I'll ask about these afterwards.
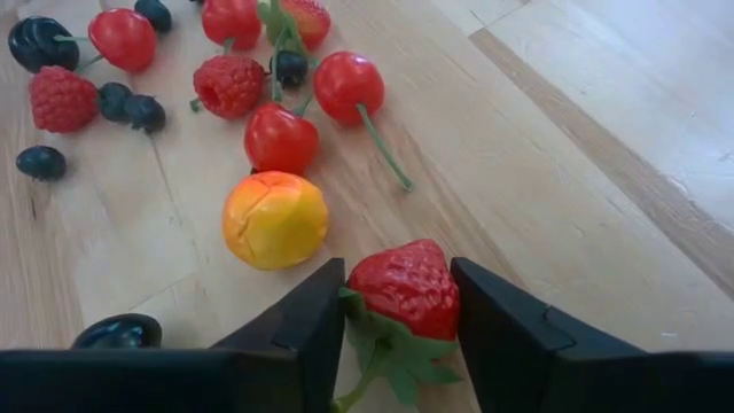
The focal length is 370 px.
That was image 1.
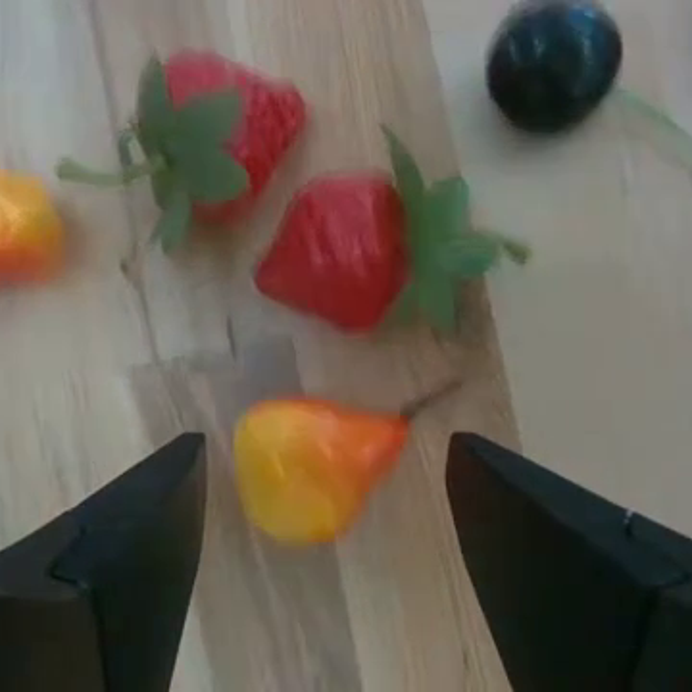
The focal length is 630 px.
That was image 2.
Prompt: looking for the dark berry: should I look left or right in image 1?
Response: Left.

